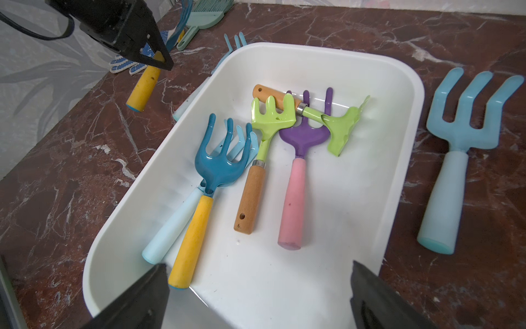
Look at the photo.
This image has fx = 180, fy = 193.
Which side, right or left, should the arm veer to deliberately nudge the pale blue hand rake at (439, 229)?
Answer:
right
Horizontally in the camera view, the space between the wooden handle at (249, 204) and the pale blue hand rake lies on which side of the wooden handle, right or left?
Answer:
right
